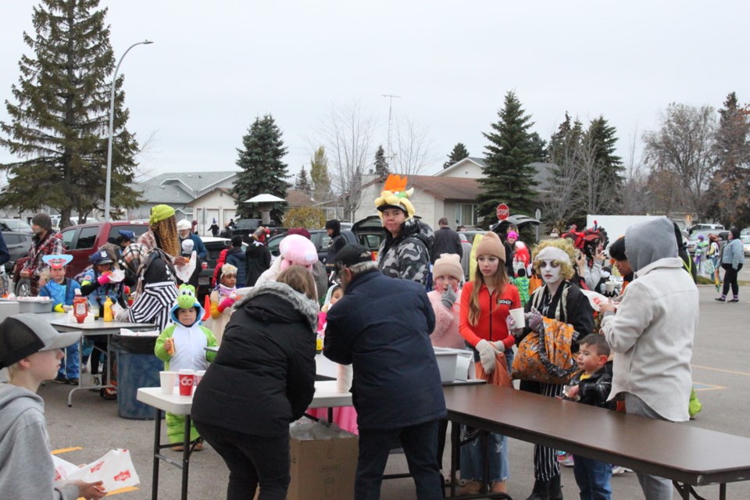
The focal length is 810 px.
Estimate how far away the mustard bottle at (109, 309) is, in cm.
935.2
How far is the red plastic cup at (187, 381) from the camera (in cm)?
509.8
